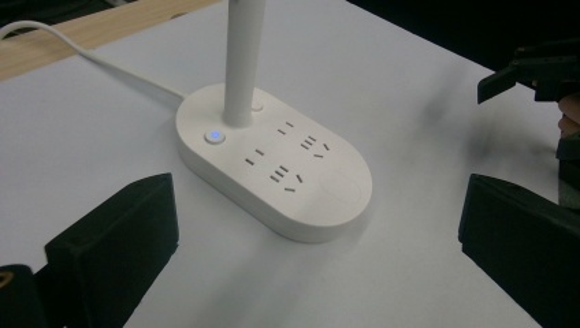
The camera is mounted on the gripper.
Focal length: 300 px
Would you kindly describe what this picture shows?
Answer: A white, rounded base with power sockets, a lit button and an upright post sits on a pale surface, with dark gripper jaws on either side of the view.
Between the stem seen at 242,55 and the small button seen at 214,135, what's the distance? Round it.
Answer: 0.07 meters
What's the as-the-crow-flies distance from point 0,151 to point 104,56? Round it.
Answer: 0.14 meters
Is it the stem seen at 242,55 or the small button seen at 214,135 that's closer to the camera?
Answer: the stem
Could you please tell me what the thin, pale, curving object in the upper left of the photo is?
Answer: A white cable
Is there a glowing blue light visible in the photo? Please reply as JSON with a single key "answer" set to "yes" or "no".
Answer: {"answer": "yes"}
